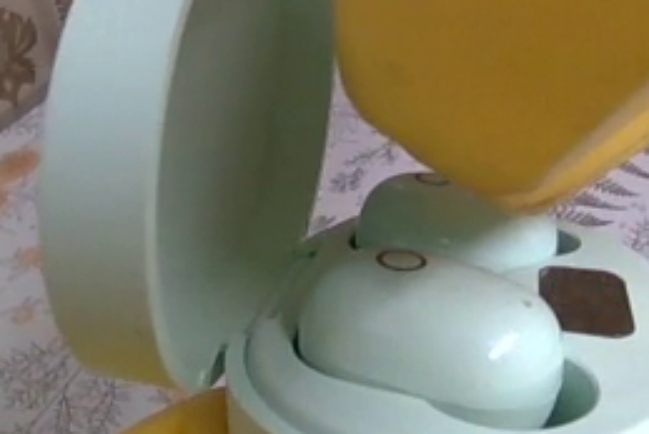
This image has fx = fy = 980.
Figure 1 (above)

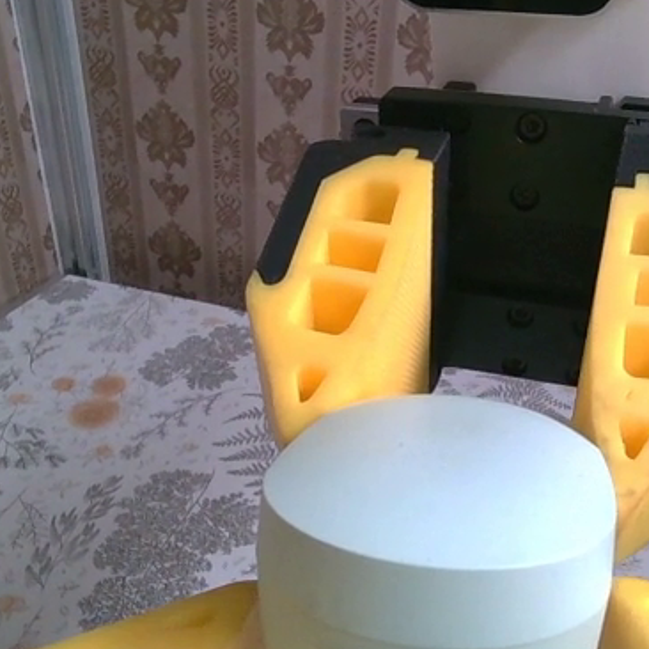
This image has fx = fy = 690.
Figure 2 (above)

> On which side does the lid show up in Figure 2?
Right.
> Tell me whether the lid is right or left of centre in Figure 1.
Left.
